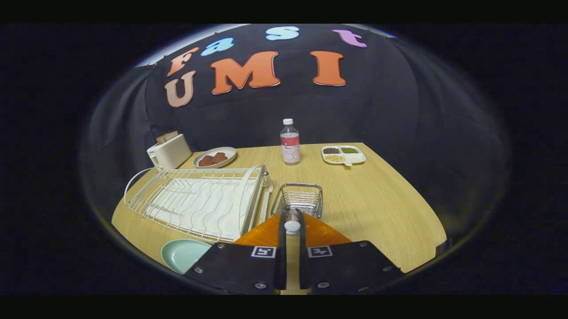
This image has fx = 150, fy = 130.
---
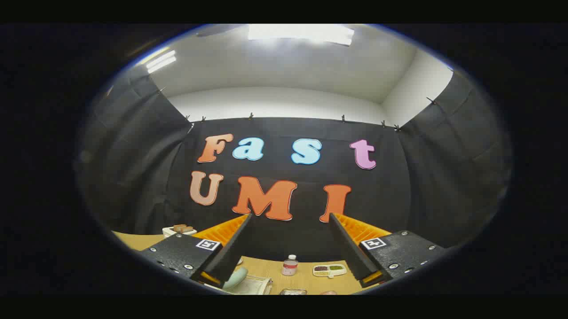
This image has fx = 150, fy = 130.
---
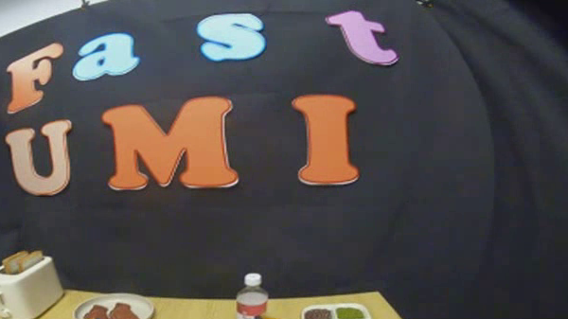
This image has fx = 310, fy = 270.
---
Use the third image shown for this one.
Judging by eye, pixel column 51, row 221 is 29 inches from the camera.
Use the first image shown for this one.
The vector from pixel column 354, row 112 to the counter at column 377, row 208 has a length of 23 inches.
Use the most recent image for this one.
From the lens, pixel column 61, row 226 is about 30 inches away.
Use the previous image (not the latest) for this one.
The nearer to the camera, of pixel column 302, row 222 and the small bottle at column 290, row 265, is the small bottle at column 290, row 265.
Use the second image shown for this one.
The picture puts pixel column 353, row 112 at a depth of 59 inches.
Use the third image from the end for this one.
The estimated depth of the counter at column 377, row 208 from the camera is 11 inches.
